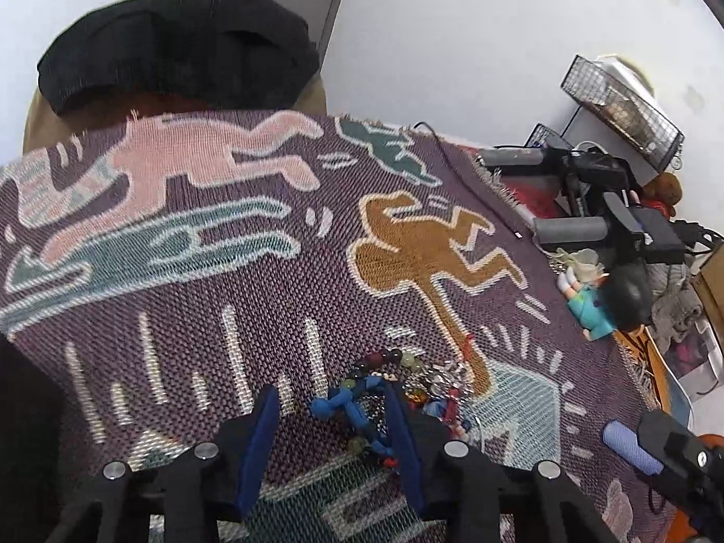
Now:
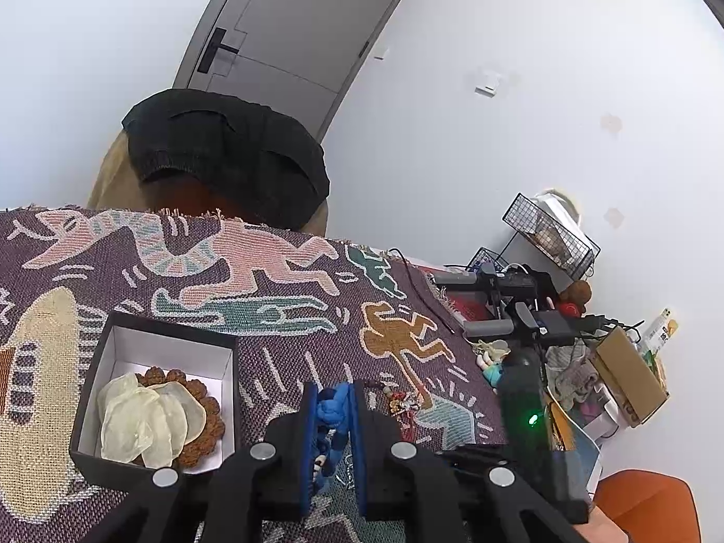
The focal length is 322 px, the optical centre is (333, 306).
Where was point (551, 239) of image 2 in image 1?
[629, 114]
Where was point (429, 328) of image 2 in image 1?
[481, 231]
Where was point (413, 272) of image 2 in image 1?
[450, 151]
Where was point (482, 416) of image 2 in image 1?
[572, 387]
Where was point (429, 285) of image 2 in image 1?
[475, 168]
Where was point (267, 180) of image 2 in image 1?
[225, 64]
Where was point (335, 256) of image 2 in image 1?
[317, 133]
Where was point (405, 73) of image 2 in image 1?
out of view
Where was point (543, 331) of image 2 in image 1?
[647, 238]
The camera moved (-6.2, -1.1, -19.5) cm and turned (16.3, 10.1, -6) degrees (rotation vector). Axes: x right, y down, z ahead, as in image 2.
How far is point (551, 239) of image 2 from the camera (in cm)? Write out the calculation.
In image 1: (629, 114)
Lens distortion: too large to triangulate
Depth by eye ≈ 68.0 cm
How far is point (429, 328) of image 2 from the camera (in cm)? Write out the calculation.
In image 1: (481, 231)
Lens distortion: too large to triangulate
Depth by eye ≈ 51.0 cm
